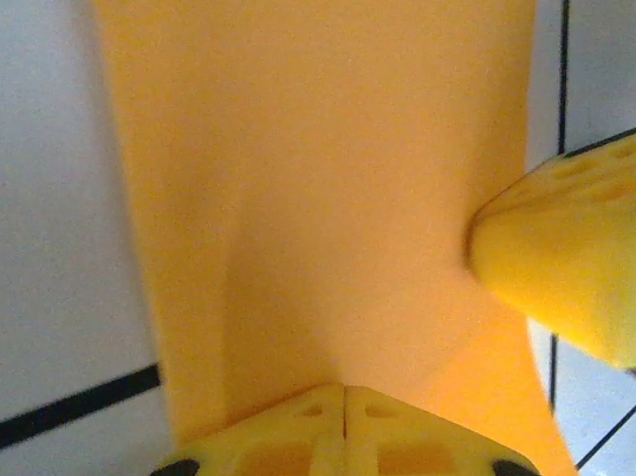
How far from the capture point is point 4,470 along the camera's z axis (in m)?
0.062

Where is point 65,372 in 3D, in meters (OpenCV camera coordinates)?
(-0.035, 0.018, 0.064)

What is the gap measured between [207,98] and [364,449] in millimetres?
56

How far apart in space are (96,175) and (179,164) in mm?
11

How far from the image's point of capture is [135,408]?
0.232 feet

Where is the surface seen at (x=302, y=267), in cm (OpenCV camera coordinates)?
(-0.3, 0.5, 8.4)

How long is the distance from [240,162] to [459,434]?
54mm

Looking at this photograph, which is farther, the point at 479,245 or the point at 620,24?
the point at 620,24

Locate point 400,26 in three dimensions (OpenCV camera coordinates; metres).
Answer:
(0.016, -0.040, 0.088)

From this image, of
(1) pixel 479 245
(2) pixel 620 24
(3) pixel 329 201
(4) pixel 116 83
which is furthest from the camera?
(2) pixel 620 24

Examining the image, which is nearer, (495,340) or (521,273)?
(521,273)

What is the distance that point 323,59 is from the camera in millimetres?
80

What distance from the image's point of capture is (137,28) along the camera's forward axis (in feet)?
0.205

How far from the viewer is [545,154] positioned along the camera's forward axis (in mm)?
124

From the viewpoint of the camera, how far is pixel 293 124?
7.8 cm

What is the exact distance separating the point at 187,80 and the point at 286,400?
0.056 meters

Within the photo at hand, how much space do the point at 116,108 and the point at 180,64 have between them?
0.011 meters

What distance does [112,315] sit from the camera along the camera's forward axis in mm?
67

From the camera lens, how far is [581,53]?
0.415 ft

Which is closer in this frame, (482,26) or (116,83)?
(116,83)

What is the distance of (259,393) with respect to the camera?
83 mm

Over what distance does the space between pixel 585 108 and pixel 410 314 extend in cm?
8.5

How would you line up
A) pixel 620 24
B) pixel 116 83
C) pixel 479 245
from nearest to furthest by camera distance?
pixel 116 83 < pixel 479 245 < pixel 620 24
